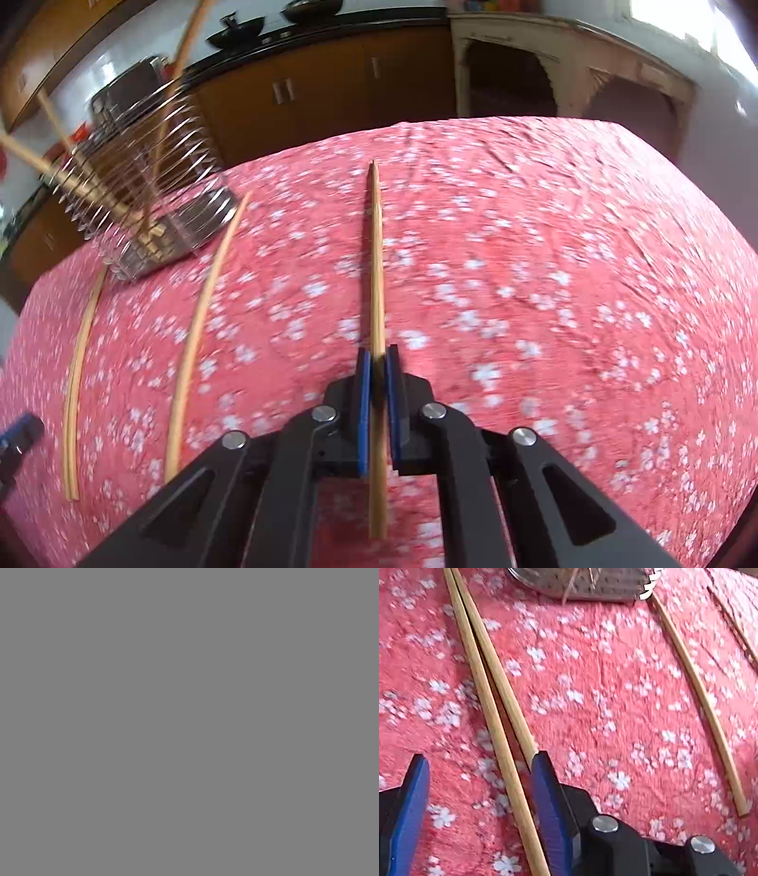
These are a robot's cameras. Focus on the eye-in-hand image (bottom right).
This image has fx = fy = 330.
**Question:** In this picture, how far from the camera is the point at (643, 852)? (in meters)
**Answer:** approx. 0.076 m

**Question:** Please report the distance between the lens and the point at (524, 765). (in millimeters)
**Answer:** approx. 163 mm

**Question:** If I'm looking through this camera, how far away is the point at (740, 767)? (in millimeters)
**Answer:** approx. 218 mm

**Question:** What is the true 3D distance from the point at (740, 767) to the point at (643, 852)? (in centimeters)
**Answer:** approx. 17.9 cm

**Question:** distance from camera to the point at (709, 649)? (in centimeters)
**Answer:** approx. 29.1 cm

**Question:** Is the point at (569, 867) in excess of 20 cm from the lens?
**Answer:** no

